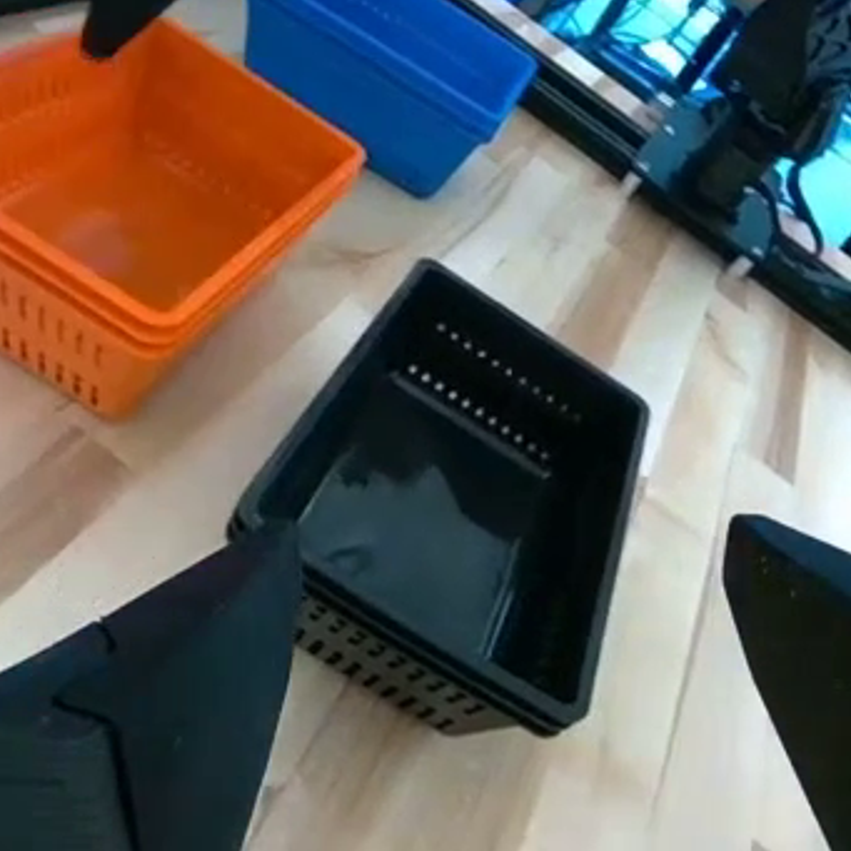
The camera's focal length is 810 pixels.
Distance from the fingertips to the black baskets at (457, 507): 22.2cm.
